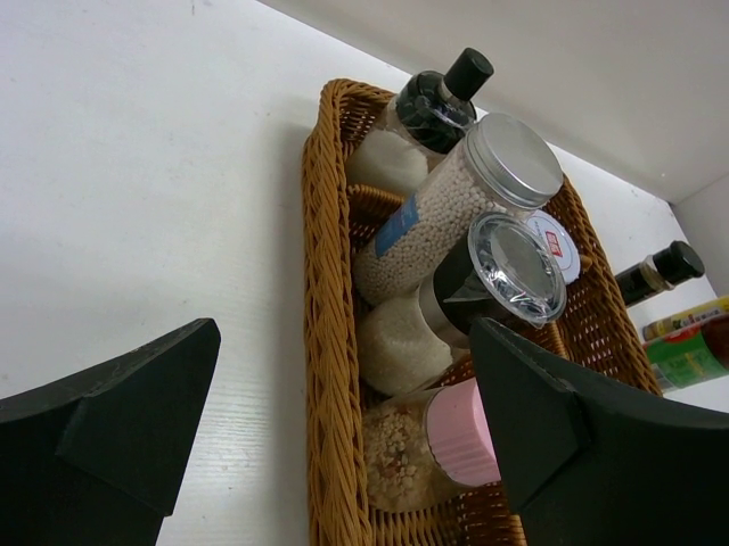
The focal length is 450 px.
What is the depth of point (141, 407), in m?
0.10
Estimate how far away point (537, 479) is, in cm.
9.5
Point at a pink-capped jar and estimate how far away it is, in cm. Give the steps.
Pixel: (428, 448)
Edges: (411, 394), (438, 502)
Apparent size = √((438 - 411)² + (502 - 394)²) = 111 px
True size ≈ 5.7 cm
Depth = focal length × true size / apparent size = 450 × 5.7 / 111 = 23.1 cm
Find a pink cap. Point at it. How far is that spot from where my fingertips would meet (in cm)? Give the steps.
Where the fingertips would meet: at (341, 328), depth ≈ 14.9 cm
Pink cap: at (459, 437), depth ≈ 19.4 cm
Ahead = object depth - fingertip depth = 19.4 - 14.9 = 4.5 cm
Right of the fingertips ≈ 5.0 cm
Down from the fingertips ≈ 5.3 cm
Total distance = √(ahead² + right² + down²) = √(4.5² + 5.0² + 5.3²) = 8.6 cm
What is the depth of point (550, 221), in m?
0.33
